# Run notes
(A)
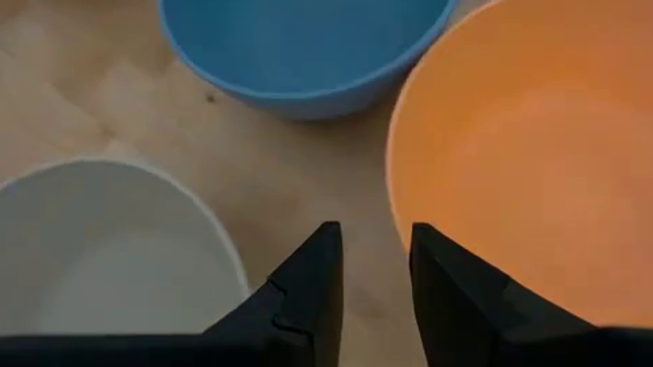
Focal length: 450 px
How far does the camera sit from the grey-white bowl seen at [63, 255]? 23 cm
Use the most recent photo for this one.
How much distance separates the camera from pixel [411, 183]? 18 cm
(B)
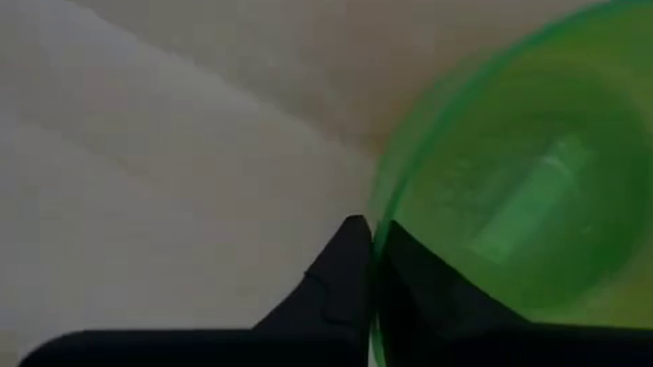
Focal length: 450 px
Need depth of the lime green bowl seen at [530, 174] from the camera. 13 cm
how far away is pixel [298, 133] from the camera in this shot 13 cm
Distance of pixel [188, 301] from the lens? 15 cm
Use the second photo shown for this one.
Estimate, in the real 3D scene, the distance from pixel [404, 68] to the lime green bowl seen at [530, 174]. 5 cm
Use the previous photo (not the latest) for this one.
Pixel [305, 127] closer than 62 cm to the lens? yep
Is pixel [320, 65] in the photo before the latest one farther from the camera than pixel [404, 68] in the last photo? yep
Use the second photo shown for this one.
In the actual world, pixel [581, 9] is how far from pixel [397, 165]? 6 cm
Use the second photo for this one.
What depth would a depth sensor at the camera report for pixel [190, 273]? 15 cm
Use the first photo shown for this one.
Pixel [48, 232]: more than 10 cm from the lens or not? yep
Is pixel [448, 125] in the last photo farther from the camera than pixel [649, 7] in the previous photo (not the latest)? nope
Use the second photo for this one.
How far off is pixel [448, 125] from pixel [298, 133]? 4 cm
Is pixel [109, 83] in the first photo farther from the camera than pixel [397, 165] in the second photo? yep
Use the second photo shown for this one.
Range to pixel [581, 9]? 11 cm
